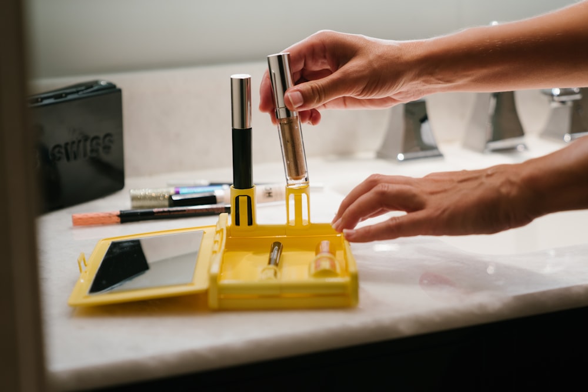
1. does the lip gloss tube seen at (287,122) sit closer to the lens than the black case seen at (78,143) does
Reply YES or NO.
YES.
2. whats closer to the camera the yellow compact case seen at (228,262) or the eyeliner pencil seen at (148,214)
yellow compact case
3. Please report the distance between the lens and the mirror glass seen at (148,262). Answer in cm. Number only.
71.3
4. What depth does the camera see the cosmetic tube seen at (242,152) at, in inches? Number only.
29.4
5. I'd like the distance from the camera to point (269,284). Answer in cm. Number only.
66.3
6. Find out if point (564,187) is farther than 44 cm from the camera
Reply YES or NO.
YES.
